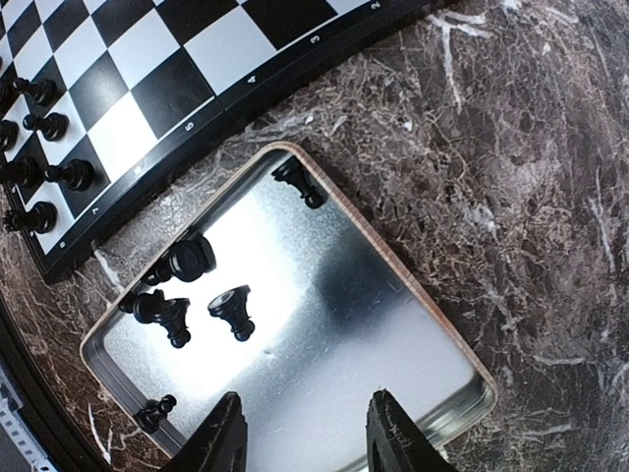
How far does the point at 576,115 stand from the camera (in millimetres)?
130

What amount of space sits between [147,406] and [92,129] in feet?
0.512

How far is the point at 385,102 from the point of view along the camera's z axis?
0.462 ft

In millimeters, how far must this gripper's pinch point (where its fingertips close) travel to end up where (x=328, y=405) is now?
77

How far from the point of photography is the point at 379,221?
0.485ft

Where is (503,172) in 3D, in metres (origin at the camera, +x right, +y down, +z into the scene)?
(0.094, -0.030, 0.139)

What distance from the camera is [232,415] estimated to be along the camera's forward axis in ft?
0.269

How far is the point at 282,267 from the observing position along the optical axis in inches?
6.05

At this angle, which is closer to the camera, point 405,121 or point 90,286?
point 405,121

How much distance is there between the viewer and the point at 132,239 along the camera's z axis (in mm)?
160

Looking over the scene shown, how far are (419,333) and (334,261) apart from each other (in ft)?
0.180

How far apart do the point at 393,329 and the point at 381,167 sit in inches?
2.97

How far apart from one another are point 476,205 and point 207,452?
143mm

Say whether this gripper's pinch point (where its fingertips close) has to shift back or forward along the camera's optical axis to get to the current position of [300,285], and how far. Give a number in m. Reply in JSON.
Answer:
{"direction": "forward", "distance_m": 0.060}

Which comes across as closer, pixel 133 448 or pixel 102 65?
pixel 102 65

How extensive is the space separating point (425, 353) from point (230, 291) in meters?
0.099

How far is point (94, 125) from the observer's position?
0.452 ft

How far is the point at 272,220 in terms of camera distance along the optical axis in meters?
0.151

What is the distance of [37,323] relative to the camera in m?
0.175

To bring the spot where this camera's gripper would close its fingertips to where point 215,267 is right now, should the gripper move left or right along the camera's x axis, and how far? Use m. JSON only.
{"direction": "left", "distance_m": 0.043}

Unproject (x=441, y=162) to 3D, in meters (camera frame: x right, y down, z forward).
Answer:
(0.062, -0.034, 0.142)

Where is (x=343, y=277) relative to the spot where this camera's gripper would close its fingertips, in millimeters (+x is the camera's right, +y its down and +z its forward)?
(17, -33, 58)

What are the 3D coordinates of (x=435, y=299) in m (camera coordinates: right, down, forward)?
(0.062, 0.029, 0.149)

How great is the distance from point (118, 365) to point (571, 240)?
0.862 feet

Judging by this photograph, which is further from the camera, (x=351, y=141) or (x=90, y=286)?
(x=90, y=286)
